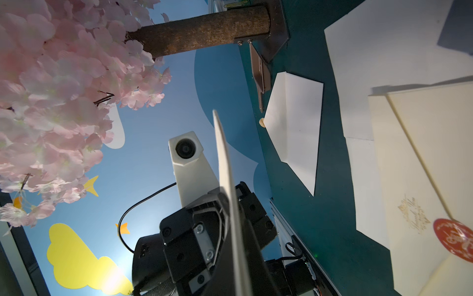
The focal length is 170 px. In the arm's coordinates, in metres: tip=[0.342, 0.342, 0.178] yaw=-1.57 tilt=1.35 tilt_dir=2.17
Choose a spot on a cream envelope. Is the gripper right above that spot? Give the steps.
Cream envelope: pixel (422, 119)
Going straight down, the gripper lands at: (466, 159)
Gap right in the picture ~ -0.034 m
Gap up in the picture ~ -0.001 m
Picture right, in the arm's axes = (cos(yaw), sin(yaw)) = (cos(-1.57), sin(-1.57)) = (0.001, -1.000)
Picture up, in the arm's axes = (-sin(yaw), cos(yaw)) = (1.000, 0.001)
Move = gap right * picture right + gap up * picture up = -0.034 * (0.001, -1.000) + (-0.001) * (1.000, 0.001) = (-0.001, 0.034) m
Goal = tip + move = (0.342, 0.342) + (-0.001, 0.034) = (0.341, 0.376) m
Distance to move = sqrt((-0.001)**2 + 0.034**2) = 0.034 m
Lined up (within 0.02 m)? 0.034 >= 0.02, so no
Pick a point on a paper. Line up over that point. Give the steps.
Paper: pixel (365, 175)
Going straight down, the gripper lands at: (466, 159)
Gap right in the picture ~ -0.020 m
Gap up in the picture ~ -0.090 m
Picture right, in the arm's axes = (cos(yaw), sin(yaw)) = (cos(-1.57), sin(-1.57)) = (0.001, -1.000)
Picture up, in the arm's axes = (-sin(yaw), cos(yaw)) = (1.000, 0.001)
Move = gap right * picture right + gap up * picture up = -0.020 * (0.001, -1.000) + (-0.090) * (1.000, 0.001) = (-0.090, 0.020) m
Goal = tip + move = (0.342, 0.342) + (-0.090, 0.020) = (0.252, 0.362) m
Distance to move = sqrt((-0.090)**2 + 0.020**2) = 0.092 m
Already lined up (within 0.02 m)? 0.092 >= 0.02, so no
